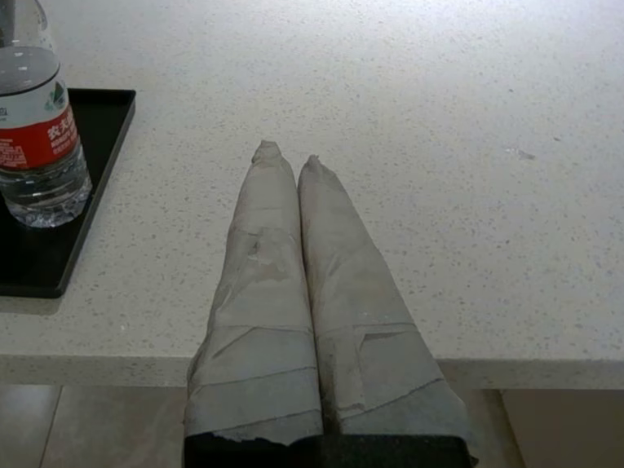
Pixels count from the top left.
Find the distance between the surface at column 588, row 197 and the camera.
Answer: Roughly 0.463 metres.
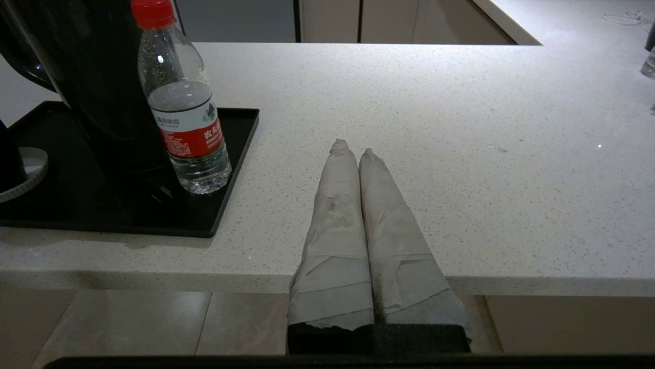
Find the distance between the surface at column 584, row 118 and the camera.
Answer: Roughly 0.539 metres.
